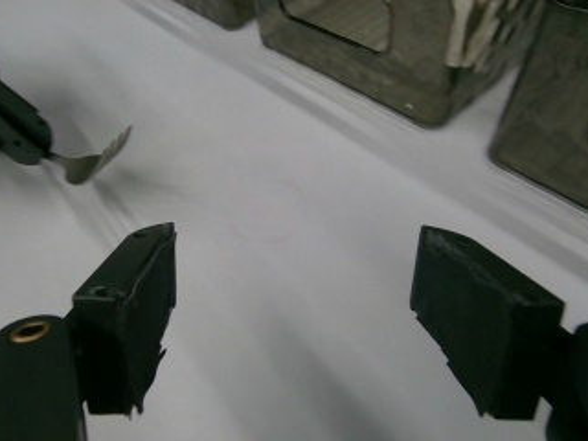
- How far is the point at (318, 333) from me, looking through this camera?
- 0.161 meters
- What's the distance from my viewpoint to the point at (489, 138)?
- 0.212 meters
- For the point at (350, 316) and the point at (131, 195), which is farther from the camera?
- The point at (131, 195)
